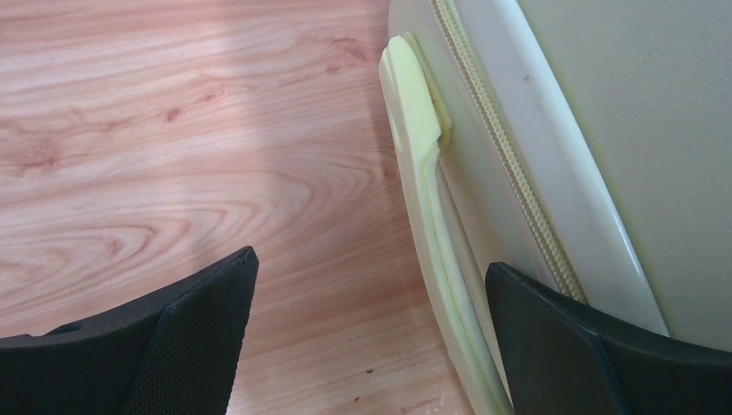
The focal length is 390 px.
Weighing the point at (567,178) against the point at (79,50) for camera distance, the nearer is the point at (567,178).
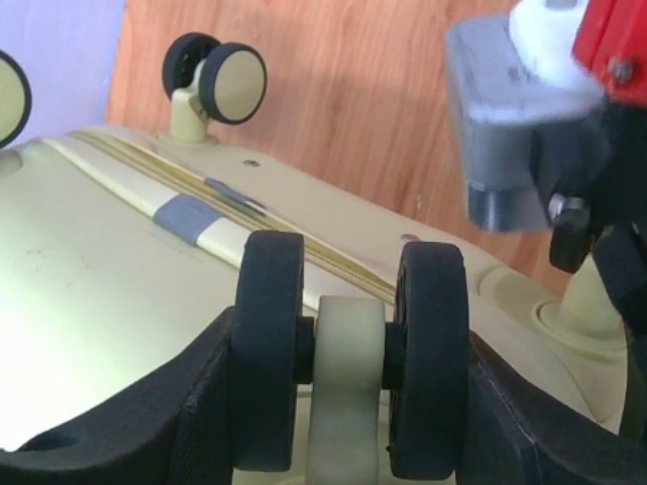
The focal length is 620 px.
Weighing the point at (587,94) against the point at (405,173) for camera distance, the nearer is the point at (587,94).
